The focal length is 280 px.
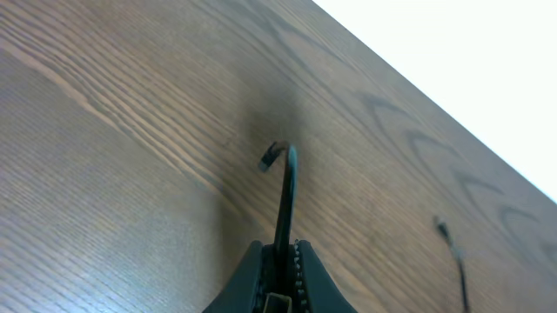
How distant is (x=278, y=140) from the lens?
35.6 centimetres

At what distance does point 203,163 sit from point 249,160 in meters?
0.053

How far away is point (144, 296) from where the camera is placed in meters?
0.258

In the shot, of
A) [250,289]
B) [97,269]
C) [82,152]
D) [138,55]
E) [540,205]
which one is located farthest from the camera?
[540,205]

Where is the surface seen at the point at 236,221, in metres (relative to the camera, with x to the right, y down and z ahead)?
(-0.048, 0.070, 0.307)

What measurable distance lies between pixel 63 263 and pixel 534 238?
2.146ft

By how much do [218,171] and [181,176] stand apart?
0.039m

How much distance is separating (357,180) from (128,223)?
10.76 inches

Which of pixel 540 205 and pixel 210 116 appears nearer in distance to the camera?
pixel 210 116

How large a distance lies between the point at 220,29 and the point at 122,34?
11.9 centimetres

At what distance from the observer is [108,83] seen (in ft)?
1.000

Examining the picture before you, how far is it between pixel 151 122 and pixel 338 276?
0.274 meters

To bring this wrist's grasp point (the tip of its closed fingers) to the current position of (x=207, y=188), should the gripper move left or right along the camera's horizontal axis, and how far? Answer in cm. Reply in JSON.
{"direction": "left", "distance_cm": 7.9}

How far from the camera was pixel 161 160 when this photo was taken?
0.300 m

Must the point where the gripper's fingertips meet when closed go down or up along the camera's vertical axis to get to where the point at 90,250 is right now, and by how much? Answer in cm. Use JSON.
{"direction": "down", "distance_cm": 5.2}

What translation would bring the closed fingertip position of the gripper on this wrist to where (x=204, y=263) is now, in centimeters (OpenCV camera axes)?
(-7.6, 7.4, 18.8)

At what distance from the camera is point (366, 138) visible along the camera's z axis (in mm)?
407

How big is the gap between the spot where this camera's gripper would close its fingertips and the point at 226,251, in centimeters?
21.7

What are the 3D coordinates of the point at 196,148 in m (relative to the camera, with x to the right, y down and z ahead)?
(-0.095, -0.010, 0.317)

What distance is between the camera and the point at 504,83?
0.404 meters

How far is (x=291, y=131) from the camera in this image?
36.6cm

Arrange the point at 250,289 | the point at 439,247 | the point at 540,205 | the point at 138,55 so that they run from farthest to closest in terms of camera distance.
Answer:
the point at 540,205 > the point at 439,247 > the point at 138,55 > the point at 250,289

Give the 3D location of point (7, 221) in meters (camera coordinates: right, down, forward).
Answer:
(-0.235, 0.055, 0.241)

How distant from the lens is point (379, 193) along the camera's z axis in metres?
0.385

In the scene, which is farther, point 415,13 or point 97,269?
point 415,13

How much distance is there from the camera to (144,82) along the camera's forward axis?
0.319 meters
